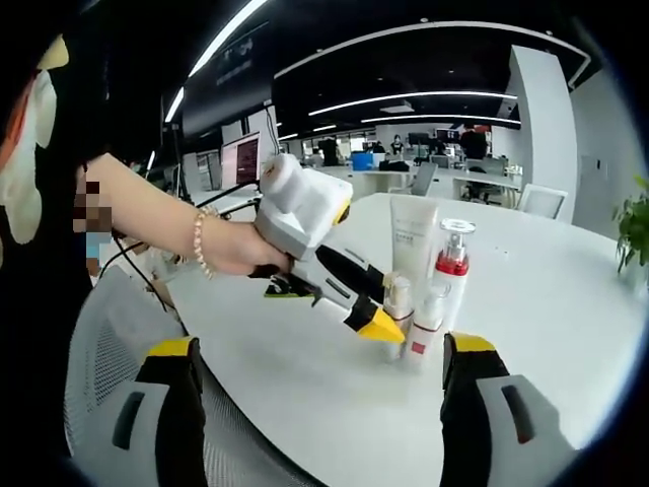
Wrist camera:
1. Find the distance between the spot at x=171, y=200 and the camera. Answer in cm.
18.1
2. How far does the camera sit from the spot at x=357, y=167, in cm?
288.4
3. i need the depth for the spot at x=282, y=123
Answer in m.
4.901
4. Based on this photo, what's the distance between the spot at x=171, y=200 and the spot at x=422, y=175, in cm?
230.3
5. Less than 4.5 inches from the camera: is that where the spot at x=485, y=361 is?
Yes.
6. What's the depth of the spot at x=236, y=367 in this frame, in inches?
9.7
